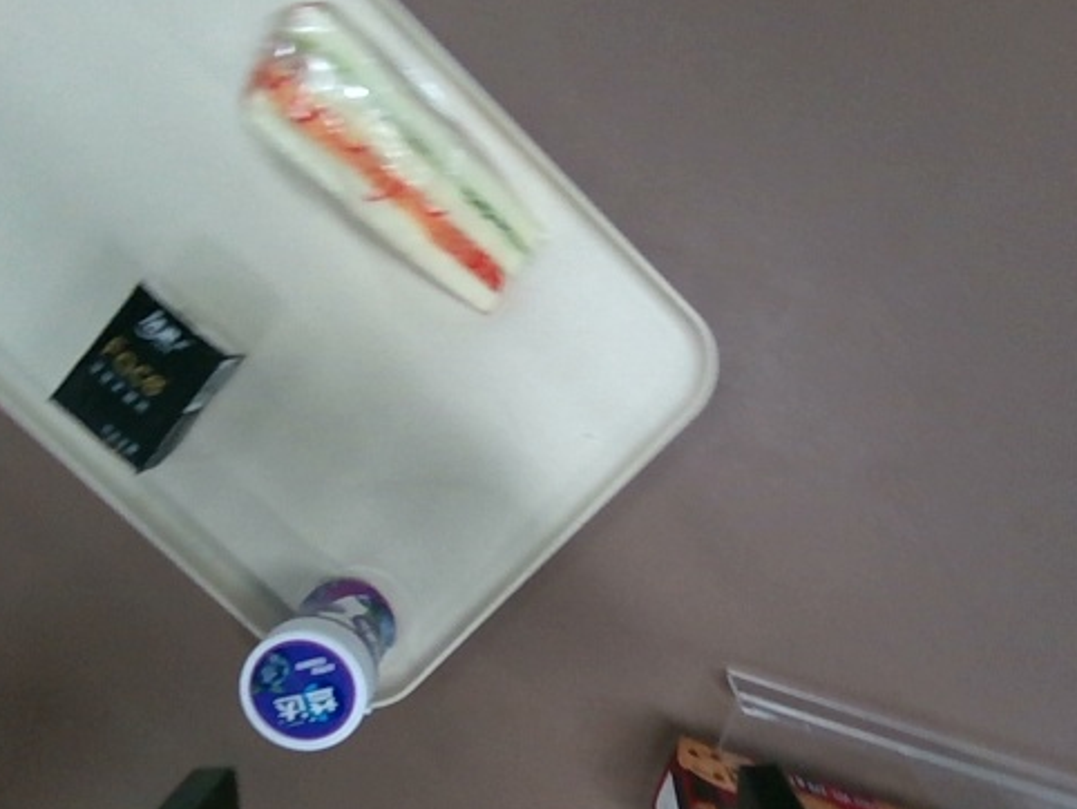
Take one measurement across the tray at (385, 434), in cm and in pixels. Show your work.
Physical size ≈ 27.7 cm
Edge pixels: (49, 451), (457, 63)
Apparent size = √((457 − 49)² + (451 − 63)²) = 563 px
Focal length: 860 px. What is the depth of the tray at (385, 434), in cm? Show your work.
Distance = focal length × physical size ÷ apparent size = 860 × 27.7 ÷ 563 = 42.3 cm
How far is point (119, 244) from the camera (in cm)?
41.2
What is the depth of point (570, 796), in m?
0.461
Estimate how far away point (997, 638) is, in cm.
44.5
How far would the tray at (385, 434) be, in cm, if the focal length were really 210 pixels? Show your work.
Distance = focal length × physical size ÷ apparent size = 210 × 27.7 ÷ 563 = 10.3 cm
